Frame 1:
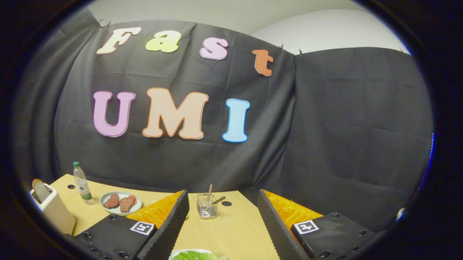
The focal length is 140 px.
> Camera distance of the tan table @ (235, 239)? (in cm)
36.9
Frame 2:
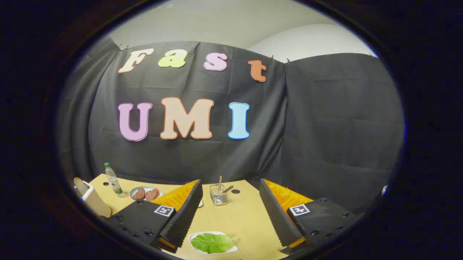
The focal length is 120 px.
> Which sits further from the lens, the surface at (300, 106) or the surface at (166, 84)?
surface at (300, 106)
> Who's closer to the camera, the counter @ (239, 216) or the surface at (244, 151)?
counter @ (239, 216)
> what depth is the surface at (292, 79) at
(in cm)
95.5
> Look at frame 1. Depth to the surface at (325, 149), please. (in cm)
79.3
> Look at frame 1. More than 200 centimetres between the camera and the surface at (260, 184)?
No.
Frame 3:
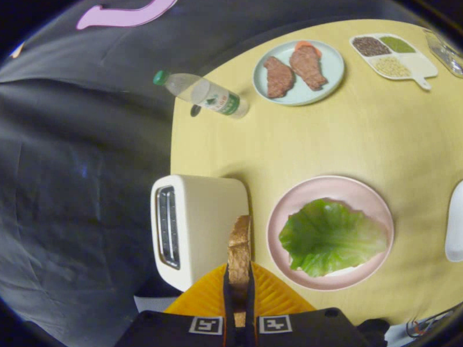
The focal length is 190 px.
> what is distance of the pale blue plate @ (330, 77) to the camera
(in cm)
29.1
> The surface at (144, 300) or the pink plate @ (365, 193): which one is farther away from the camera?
surface at (144, 300)
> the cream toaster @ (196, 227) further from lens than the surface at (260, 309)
Yes.
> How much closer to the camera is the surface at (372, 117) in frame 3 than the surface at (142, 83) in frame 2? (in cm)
35.0
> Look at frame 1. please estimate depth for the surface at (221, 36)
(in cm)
89.0
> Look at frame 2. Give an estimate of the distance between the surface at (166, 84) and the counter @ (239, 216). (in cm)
101.3
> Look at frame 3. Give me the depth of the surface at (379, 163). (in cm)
23.4
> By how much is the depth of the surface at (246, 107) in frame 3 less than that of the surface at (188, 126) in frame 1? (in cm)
38.3
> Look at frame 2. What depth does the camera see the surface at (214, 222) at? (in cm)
35.7
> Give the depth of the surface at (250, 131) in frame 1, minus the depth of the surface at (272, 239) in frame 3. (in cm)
65.4
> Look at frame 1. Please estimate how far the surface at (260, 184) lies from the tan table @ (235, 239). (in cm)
67.1
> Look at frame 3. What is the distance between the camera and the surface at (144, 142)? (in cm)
78.3
